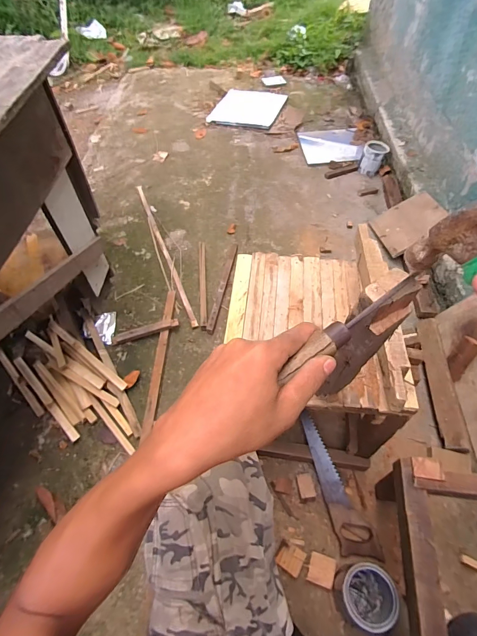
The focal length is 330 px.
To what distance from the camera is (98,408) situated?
3.327 feet

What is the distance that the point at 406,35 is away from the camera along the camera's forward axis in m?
1.71

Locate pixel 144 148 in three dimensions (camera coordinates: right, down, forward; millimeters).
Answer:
(-548, -990, 1958)

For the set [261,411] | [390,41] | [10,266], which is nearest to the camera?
[261,411]

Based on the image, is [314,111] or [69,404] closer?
[69,404]

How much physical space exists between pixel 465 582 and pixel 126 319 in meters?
1.23

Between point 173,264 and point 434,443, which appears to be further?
point 173,264

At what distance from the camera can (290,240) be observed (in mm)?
1482

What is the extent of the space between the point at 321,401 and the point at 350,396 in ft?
0.18

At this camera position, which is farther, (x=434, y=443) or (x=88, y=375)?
(x=88, y=375)

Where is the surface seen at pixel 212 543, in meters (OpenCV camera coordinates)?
(-0.035, 0.296, 0.440)

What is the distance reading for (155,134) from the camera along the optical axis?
204.0 centimetres

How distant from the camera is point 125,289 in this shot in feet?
4.37

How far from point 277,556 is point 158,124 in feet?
7.51

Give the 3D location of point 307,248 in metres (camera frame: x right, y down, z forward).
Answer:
(0.299, -0.299, 1.443)

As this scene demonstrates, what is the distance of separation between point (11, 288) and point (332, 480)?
4.192 ft

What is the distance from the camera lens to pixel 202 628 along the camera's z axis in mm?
411

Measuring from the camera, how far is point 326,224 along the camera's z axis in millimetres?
1528

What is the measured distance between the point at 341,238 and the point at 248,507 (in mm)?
1222

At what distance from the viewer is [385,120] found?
6.024ft

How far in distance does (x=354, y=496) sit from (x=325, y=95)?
7.924ft

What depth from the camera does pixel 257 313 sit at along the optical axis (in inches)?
29.82

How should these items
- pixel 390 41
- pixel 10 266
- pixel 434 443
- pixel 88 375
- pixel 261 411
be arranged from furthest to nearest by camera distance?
pixel 390 41, pixel 10 266, pixel 88 375, pixel 434 443, pixel 261 411
